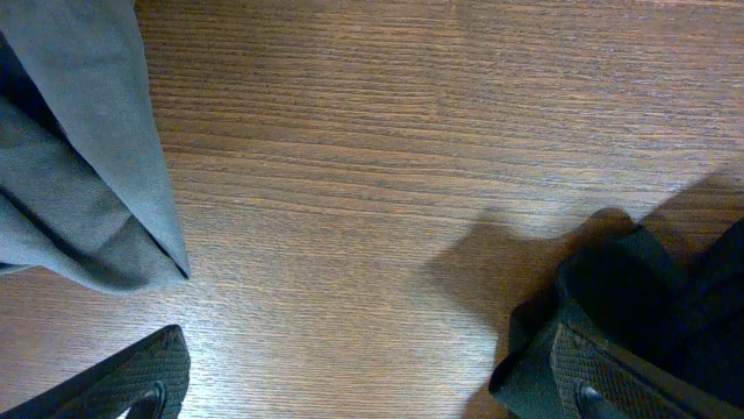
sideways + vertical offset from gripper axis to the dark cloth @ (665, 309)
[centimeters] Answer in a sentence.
To line the gripper up with the dark cloth @ (665, 309) in its own frame, it should move 15.0 centimeters right and 5.7 centimeters down.
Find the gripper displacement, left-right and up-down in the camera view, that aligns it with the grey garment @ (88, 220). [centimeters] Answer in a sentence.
Centering the claw on the grey garment @ (88, 220) means moving it 9.7 centimeters left and 1.2 centimeters up.
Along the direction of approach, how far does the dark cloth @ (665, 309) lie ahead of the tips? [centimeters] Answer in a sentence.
Projected onto the approach axis, the distance from the fingertips to the dark cloth @ (665, 309) comes to 7.9 centimeters.
